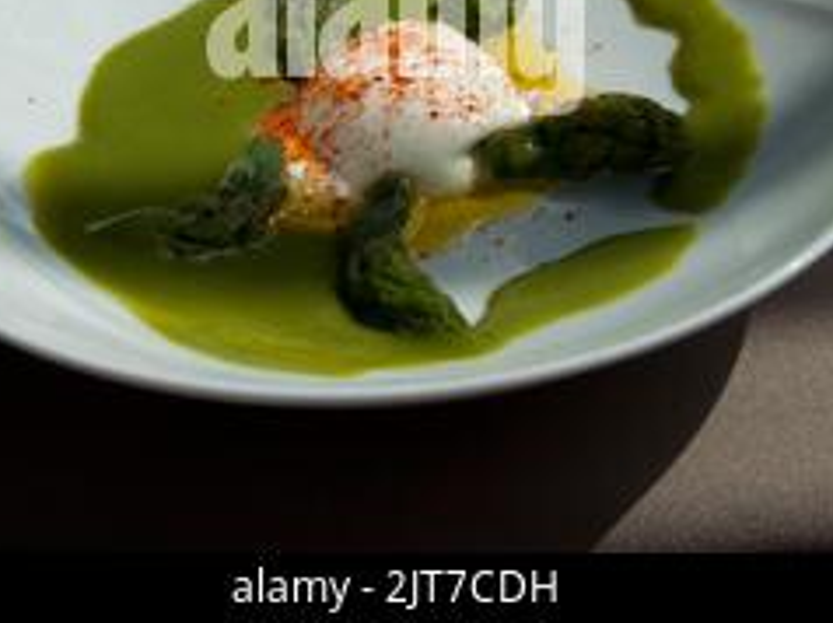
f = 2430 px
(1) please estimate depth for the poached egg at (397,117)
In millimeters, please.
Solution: 578
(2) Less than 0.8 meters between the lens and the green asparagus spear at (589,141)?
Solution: yes
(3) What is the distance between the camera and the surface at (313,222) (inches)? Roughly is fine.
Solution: 22
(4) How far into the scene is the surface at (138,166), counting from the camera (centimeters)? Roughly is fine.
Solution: 58
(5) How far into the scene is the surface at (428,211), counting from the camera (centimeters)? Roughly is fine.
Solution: 57
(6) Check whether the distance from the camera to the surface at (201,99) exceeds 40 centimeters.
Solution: yes
